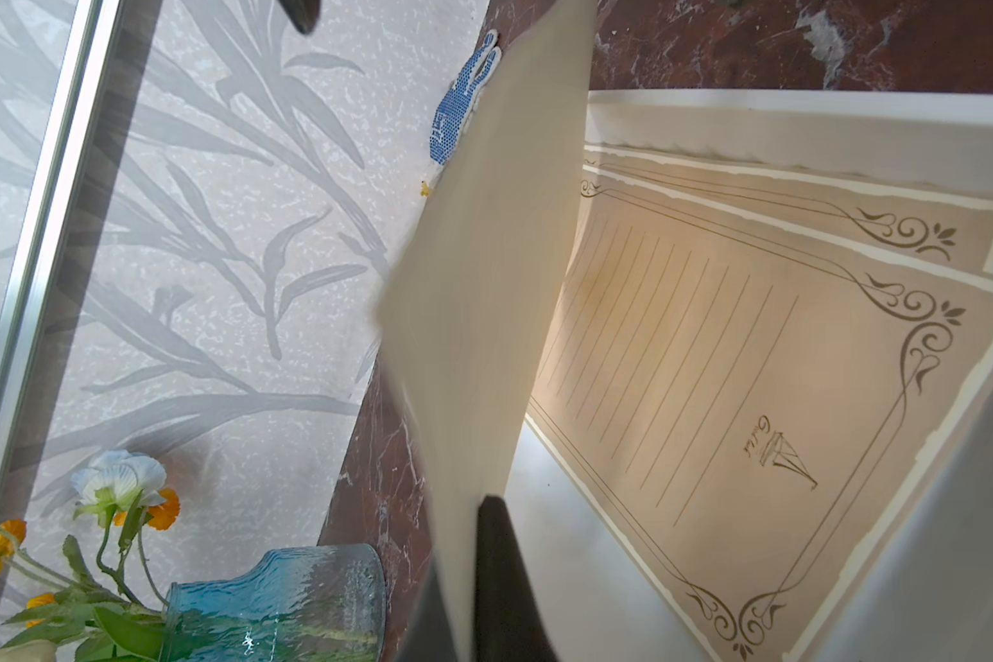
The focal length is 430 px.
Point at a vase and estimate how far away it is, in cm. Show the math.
Pixel: (302, 609)
Endpoints: (169, 603), (384, 603)
Size in pixels = 384 − 169 = 215 px
Real size ≈ 19.6 cm
Depth = focal length × real size ÷ size in pixels = 430 × 19.6 ÷ 215 = 39.2 cm
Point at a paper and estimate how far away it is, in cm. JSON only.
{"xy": [769, 368], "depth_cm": 20.6}
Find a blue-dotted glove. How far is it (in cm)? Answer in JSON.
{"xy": [456, 106], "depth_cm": 55.7}
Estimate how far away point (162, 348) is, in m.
0.544
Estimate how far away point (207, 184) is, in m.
0.529
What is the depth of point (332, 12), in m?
0.549
